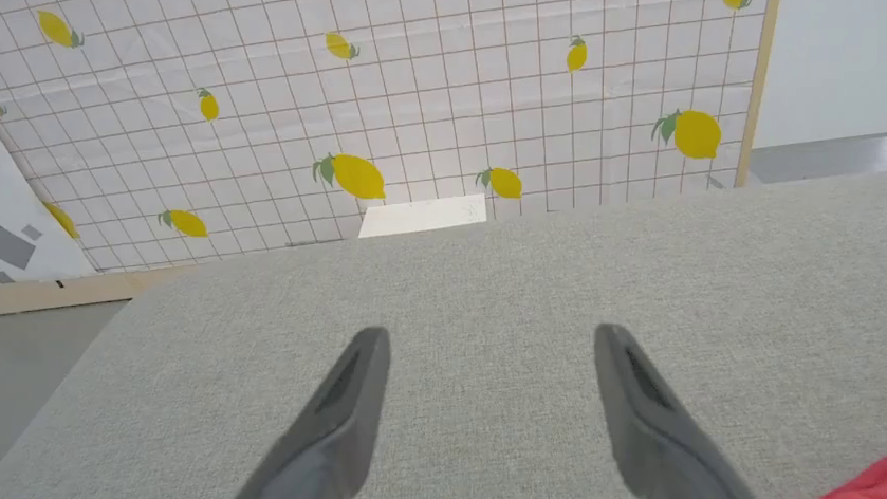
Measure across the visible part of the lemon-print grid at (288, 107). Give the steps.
Physical span ≈ 123.8 cm
Edges: (1, 107), (754, 107)
Span in pixels = 754 - 1 = 753 px
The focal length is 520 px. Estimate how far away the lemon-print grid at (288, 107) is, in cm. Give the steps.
Depth = focal length × physical span / span in pixels = 520 × 123.8 / 753 = 85.5 cm
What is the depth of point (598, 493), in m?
0.216
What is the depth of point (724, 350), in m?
0.267
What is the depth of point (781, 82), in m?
1.005
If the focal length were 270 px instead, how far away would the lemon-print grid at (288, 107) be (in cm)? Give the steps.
Depth = focal length × physical span / span in pixels = 270 × 123.8 / 753 = 44.4 cm
